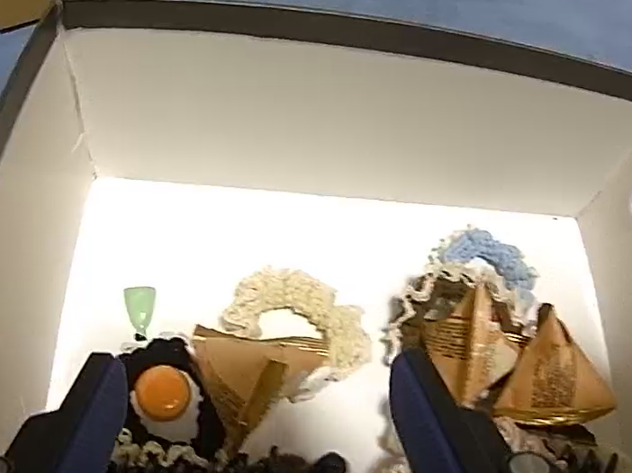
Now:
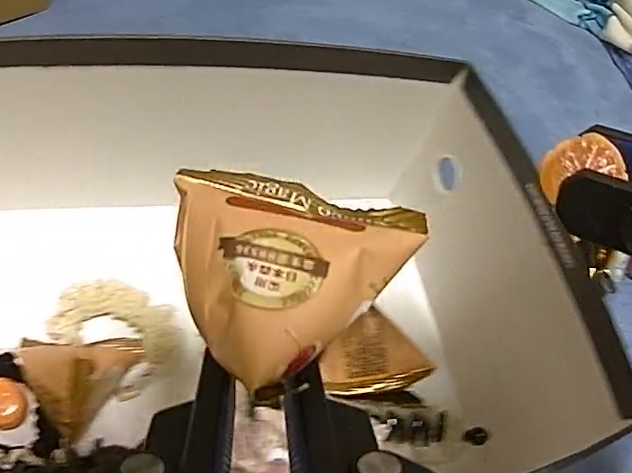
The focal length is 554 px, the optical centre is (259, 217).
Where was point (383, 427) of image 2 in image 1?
[559, 463]
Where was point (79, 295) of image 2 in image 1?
[262, 285]
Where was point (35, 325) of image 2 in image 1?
[209, 314]
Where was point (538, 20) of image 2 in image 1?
out of view
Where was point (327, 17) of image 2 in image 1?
[515, 18]
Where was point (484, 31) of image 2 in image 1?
out of view
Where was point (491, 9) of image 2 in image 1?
out of view
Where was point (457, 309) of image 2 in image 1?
out of view
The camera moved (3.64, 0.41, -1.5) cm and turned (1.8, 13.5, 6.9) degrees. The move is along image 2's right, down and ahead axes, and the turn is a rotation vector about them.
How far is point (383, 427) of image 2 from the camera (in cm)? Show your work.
Match in image 1: (559, 463)
Lens distortion: too large to triangulate
Depth: about 23.2 cm
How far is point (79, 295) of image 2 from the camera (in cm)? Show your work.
Match in image 1: (262, 285)
Lens distortion: too large to triangulate
Depth: about 27.3 cm
